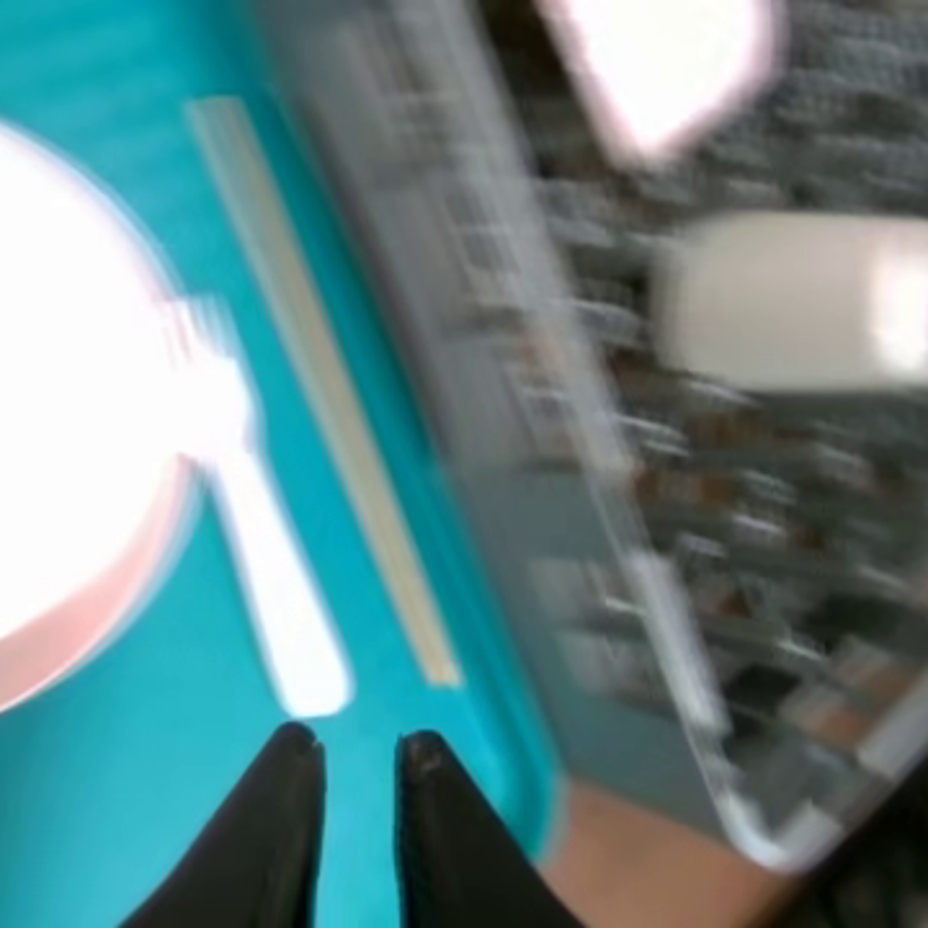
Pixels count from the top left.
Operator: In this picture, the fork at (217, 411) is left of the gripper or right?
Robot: left
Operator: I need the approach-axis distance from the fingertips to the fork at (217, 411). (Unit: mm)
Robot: roughly 201 millimetres
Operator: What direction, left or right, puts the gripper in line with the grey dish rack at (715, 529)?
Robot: right
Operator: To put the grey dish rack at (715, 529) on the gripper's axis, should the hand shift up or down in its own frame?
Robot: down
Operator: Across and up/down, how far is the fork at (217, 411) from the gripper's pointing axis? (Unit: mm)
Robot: 50 millimetres to the left, 40 millimetres down
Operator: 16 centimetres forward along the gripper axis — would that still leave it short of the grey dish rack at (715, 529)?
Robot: yes
